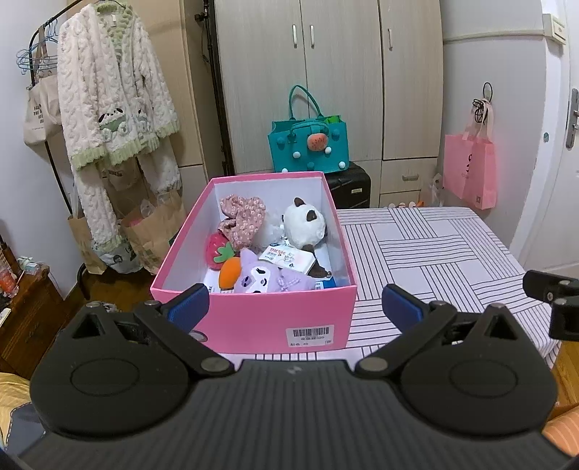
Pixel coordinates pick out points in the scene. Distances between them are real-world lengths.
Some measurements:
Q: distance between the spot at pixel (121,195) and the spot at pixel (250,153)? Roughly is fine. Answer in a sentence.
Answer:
It comes to 73 centimeters.
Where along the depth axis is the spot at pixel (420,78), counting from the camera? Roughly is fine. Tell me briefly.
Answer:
Roughly 101 centimeters from the viewpoint.
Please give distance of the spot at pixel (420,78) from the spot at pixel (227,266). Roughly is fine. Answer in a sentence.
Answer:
They're about 118 centimeters apart.
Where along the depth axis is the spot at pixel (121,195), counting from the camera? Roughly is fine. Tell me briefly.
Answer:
About 120 centimeters from the camera.
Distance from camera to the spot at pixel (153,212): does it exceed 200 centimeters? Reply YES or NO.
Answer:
NO.
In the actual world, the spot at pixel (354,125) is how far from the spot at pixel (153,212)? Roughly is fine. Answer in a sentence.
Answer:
It's about 93 centimeters.
